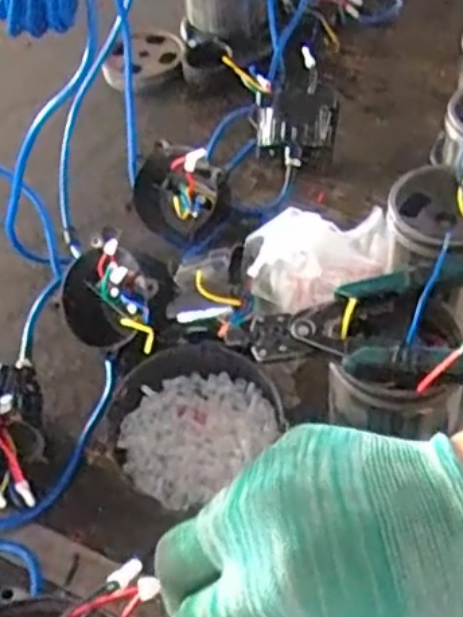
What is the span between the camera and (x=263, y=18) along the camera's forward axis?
93.6cm

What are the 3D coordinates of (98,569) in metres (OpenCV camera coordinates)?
(-0.102, 0.200, 0.598)

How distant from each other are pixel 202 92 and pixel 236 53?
96 mm

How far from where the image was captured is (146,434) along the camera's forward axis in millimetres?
650

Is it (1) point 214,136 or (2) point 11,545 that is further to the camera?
(1) point 214,136

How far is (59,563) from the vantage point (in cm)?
60.6

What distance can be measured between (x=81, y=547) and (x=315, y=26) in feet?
2.467

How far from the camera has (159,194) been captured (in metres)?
0.790

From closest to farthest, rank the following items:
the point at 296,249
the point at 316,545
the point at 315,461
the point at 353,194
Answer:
the point at 316,545
the point at 315,461
the point at 296,249
the point at 353,194

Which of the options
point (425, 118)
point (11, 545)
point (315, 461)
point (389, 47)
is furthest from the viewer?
point (389, 47)

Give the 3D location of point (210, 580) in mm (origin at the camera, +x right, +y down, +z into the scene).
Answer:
(-8, 103, 298)

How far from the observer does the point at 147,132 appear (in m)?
0.943

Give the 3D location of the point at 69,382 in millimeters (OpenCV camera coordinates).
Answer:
(-152, 69, 714)

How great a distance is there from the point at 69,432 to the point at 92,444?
3.7 cm

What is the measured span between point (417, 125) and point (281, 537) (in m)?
0.758

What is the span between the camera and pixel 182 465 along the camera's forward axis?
24.76 inches

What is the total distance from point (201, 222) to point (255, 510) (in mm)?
512

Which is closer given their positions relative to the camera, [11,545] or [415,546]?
[415,546]

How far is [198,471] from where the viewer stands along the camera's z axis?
621 mm

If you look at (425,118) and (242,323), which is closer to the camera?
(242,323)

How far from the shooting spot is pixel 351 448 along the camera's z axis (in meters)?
0.308

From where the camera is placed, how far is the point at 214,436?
0.636m

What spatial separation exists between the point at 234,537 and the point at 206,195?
52.8 cm
